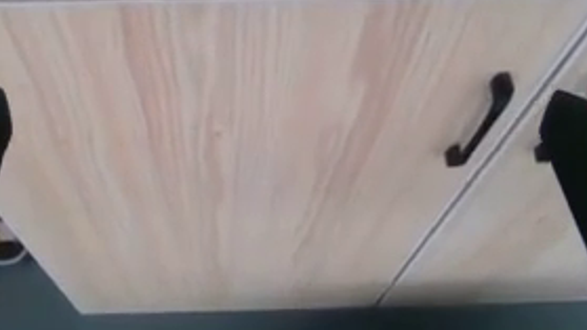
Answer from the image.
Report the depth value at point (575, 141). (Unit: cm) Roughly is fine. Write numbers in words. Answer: thirteen centimetres
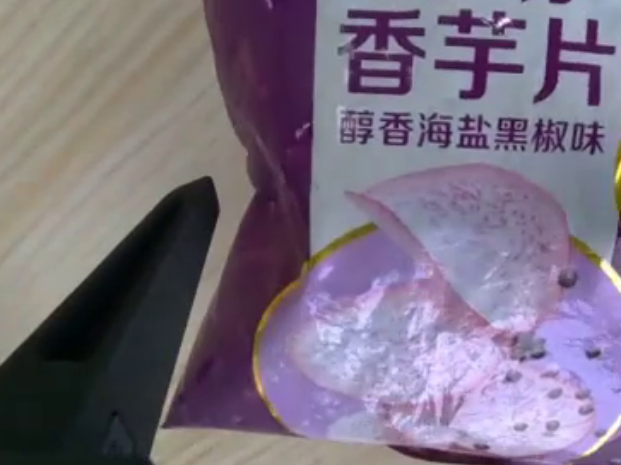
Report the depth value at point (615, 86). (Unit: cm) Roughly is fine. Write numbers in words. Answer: ten centimetres
